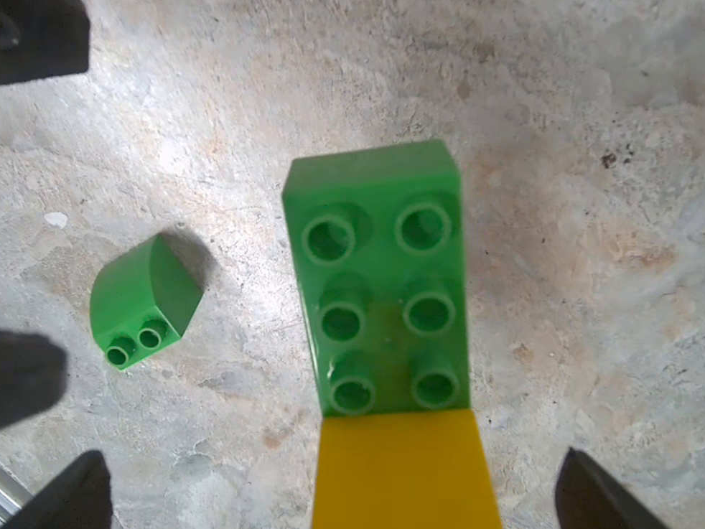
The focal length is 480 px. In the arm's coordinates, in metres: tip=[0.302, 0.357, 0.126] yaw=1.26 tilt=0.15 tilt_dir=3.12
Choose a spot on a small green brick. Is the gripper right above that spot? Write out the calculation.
Small green brick: pixel (147, 295)
Going straight down, the gripper lands at: (327, 474)
Gap right in the image ≈ -0.071 m
Gap up in the image ≈ -0.011 m, ignoring height (the point only appears above the landing spot because of the viewpoint)
Image right, in the arm's axes = (cos(yaw), sin(yaw)) = (cos(1.26), sin(1.26)) = (0.306, 0.952)
Image up, in the arm's axes = (-sin(yaw), cos(yaw)) = (-0.952, 0.306)
Move = gap right × image right + gap up × image up = -0.071 × (0.306, 0.952) + (-0.011) × (-0.952, 0.306) = (-0.011, -0.071) m
Target = tip + move = (0.302, 0.357) + (-0.011, -0.071) = (0.291, 0.286) m
Length of the move = √((-0.011)² + (-0.071)²) = 0.072 m
Lined up (within 0.02 m)? 0.072 ≥ 0.02, so no
